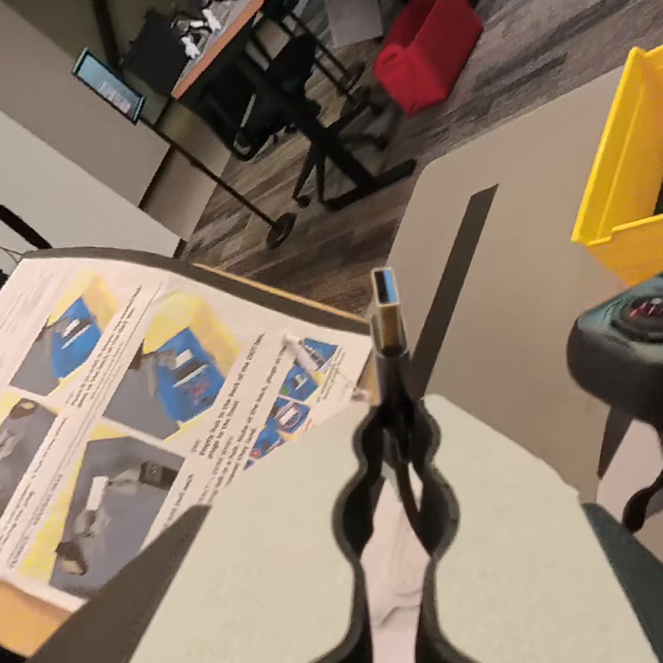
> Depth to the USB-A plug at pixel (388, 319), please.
12.3cm or so.
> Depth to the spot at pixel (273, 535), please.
8.5cm or so.
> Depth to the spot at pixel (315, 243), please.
315.3cm or so.
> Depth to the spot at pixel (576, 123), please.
74.5cm or so.
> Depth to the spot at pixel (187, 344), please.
51.0cm or so.
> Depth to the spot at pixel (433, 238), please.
85.9cm or so.
